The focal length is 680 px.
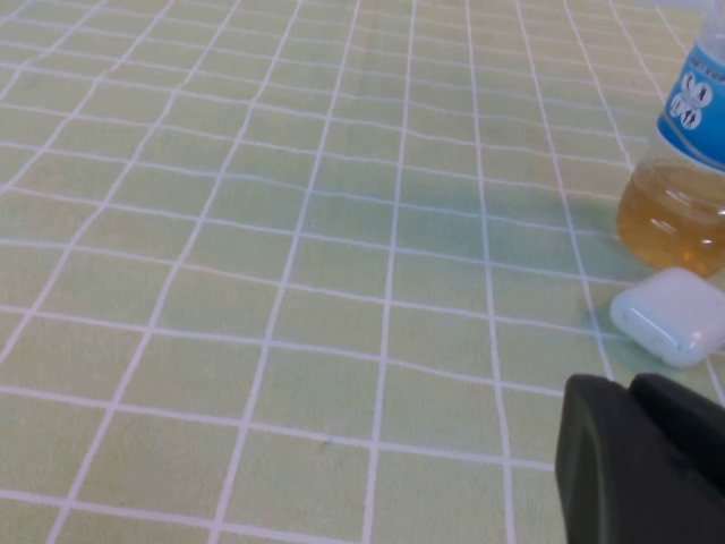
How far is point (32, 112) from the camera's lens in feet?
1.294

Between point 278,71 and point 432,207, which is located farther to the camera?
point 278,71

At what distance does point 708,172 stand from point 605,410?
0.256 meters

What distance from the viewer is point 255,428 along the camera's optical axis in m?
0.248

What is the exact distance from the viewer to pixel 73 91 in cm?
41.8

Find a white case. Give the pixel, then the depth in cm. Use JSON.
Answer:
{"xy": [674, 319], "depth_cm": 29.3}

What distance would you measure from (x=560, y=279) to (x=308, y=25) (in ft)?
1.042

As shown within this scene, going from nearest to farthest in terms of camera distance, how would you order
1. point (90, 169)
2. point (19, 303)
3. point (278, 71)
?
1. point (19, 303)
2. point (90, 169)
3. point (278, 71)

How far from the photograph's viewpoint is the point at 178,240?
1.061 feet

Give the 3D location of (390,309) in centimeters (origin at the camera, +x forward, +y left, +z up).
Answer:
(30.4, -1.4, -1.3)

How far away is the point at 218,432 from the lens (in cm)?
24.5

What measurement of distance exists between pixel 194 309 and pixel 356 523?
4.57 inches

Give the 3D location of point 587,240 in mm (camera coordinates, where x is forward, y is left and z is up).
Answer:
(363, -121, 22)

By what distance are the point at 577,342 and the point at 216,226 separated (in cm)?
17.7

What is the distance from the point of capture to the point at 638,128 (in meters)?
0.471

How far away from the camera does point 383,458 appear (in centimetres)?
24.5

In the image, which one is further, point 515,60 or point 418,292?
point 515,60

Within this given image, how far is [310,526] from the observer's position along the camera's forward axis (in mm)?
222
